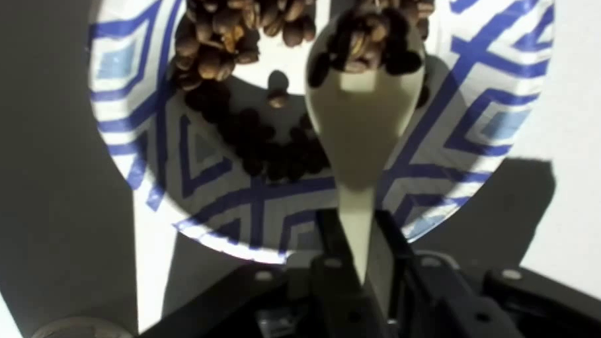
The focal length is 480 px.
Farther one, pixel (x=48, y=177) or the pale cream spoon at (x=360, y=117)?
pixel (x=48, y=177)
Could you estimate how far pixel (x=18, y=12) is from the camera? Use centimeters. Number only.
16.1
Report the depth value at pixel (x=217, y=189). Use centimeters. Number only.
18.6
